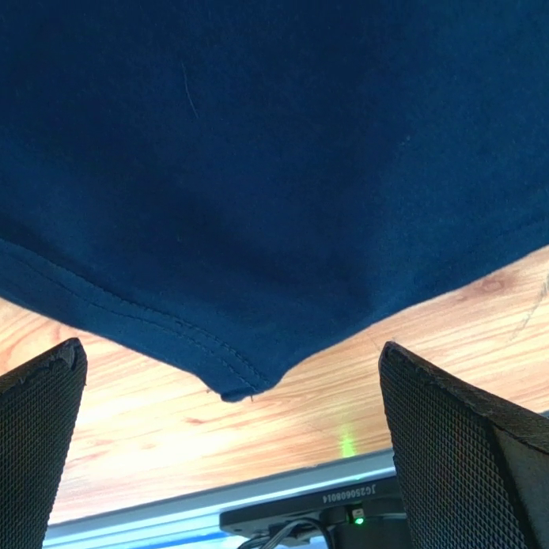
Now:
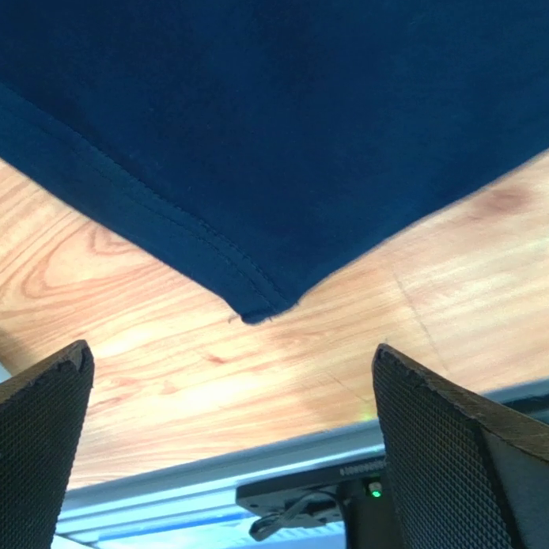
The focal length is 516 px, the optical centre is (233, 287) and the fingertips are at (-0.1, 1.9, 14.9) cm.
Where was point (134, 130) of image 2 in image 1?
[96, 245]
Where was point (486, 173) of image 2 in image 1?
[474, 268]
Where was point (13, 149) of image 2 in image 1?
out of view
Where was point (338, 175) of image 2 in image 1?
[320, 273]
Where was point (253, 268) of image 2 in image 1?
[231, 354]
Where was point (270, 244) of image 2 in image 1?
[248, 330]
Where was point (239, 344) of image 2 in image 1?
[218, 408]
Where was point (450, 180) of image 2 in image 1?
[438, 275]
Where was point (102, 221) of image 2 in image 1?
[67, 322]
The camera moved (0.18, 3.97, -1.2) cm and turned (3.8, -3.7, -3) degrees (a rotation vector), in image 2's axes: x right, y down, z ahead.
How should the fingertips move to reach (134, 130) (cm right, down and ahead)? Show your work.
Match in image 1: (96, 245)
Lens distortion: small
Without the rotation = (96, 245) rotated by (-3.8, 3.7, 3) degrees = (133, 274)
Shift in y = 274 - 130 = 144 px
Pixels from centre = 274 - 287 = -13 px
Depth = (focal length × move down - pixels from centre × move ahead) / shift = (516 × 3.97 - (-13) × (-1.2)) / 144 = (2048.52 - 15.6) / 144 = 2032.92 / 144 = 14.1 cm
Right of the camera = (x - centre x) × depth / focal length = (134 - 233) × 14.1 / 516 = -2.7 cm
Down from the camera = (y - centre y) × depth / focal length = (130 - 287) × 14.1 / 516 = -4.3 cm
Offset = (right, down, depth) - fingertips = (-2.7, -4.3, 14.1) - (-0.1, 1.9, 14.9) = (-2.6, -6.2, -0.8) cm
If I closed now, would that point be between the fingertips? no
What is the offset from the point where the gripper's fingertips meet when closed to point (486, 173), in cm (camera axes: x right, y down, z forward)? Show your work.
Match in image 1: (474, 268)
Lens distortion: small
Without the rotation = (474, 268) rotated by (-3.8, 3.7, 3) degrees = (516, 316)
Shift in y = 316 - 173 = 143 px
Pixels from centre = 316 - 287 = 29 px
Depth = (focal length × move down - pixels from centre × move ahead) / shift = (516 × 3.97 - 29 × (-1.2)) / 143 = (2048.52 - (-34.8)) / 143 = 2083.32 / 143 = 14.6 cm
Right of the camera = (x - centre x) × depth / focal length = (486 - 233) × 14.6 / 516 = 7.2 cm
Down from the camera = (y - centre y) × depth / focal length = (173 - 287) × 14.6 / 516 = -3.2 cm
Offset = (right, down, depth) - fingertips = (7.2, -3.2, 14.6) - (-0.1, 1.9, 14.9) = (7.3, -5.1, -0.3) cm
If I closed now, would that point be between the fingertips? no
